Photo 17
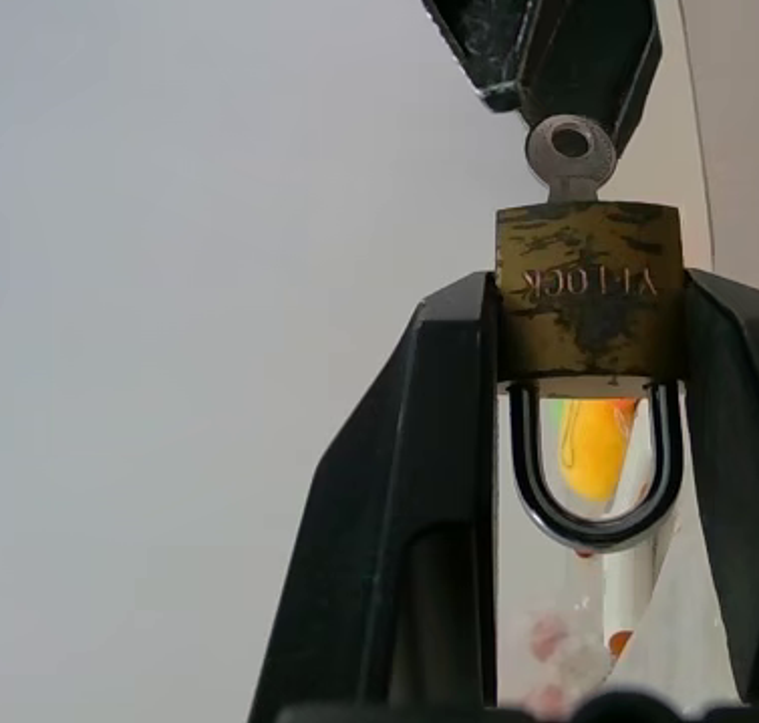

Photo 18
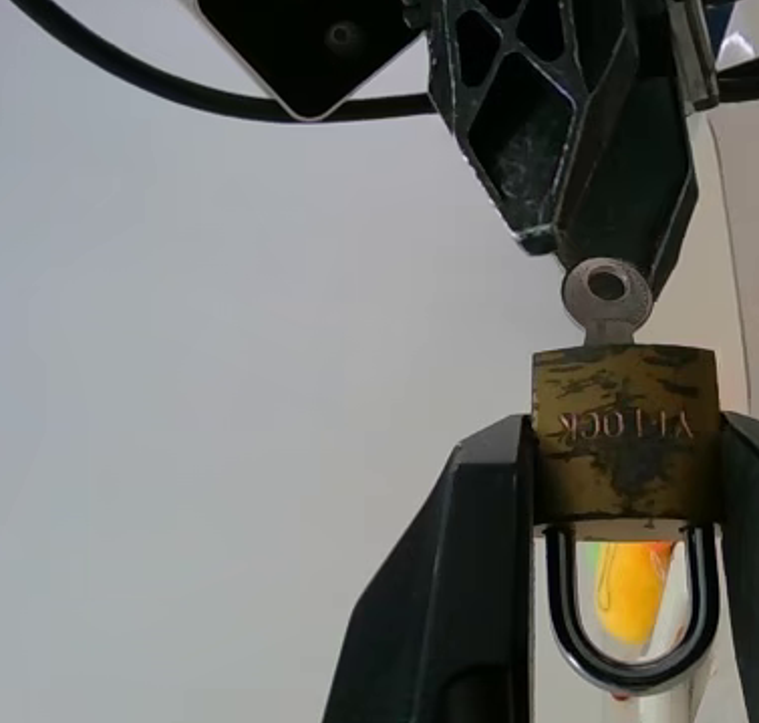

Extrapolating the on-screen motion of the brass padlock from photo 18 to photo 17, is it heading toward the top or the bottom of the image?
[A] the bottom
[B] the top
B
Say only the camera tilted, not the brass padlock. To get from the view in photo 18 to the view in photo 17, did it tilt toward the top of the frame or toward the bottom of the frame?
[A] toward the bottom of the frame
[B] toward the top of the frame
A
